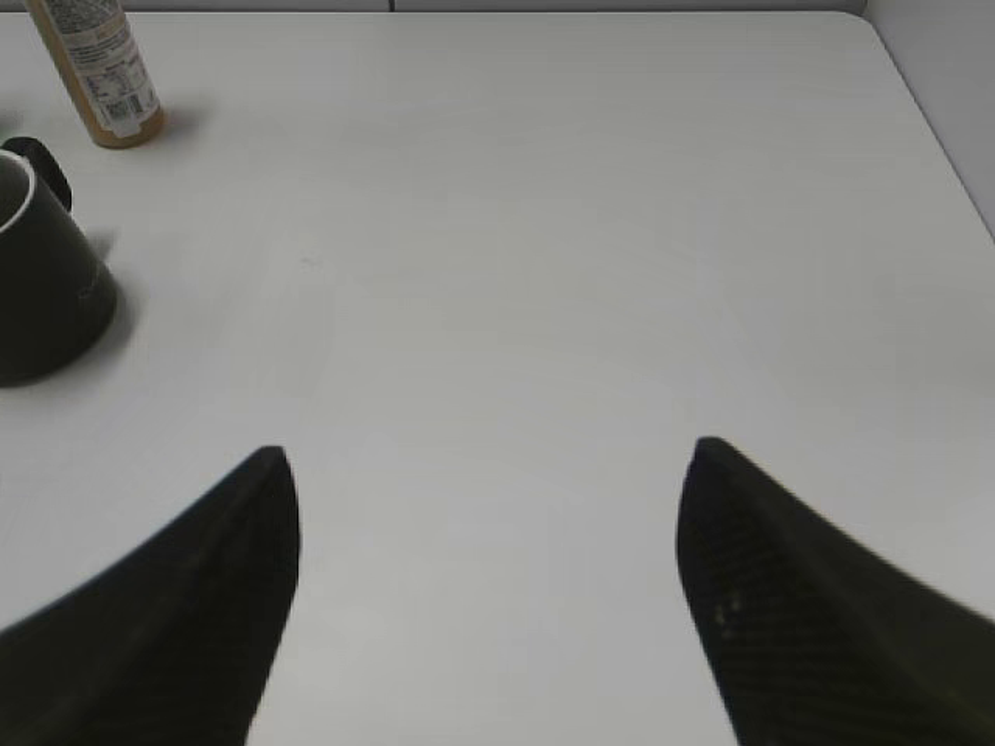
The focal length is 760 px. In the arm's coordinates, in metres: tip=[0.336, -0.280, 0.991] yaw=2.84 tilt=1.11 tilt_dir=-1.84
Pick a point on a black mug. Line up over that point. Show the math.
Black mug: at (56, 288)
Going straight down, the gripper lands: below the picture
Offset right in the picture ≈ -0.218 m
Offset up in the picture ≈ 0.207 m
Picture right, in the arm's axes = (cos(yaw), sin(yaw)) = (cos(2.84), sin(2.84)) = (-0.955, 0.297)
Picture up, in the arm's axes = (-sin(yaw), cos(yaw)) = (-0.297, -0.955)
Move = offset right × picture right + offset up × picture up = -0.218 × (-0.955, 0.297) + 0.207 × (-0.297, -0.955) = (0.147, -0.262) m
Target = tip + move = (0.336, -0.280) + (0.147, -0.262) = (0.483, -0.542) m
Distance to move = √(0.147² + (-0.262)²) = 0.300 m
Lined up before moving (within 0.02 m)? 0.300 ≥ 0.02, so no
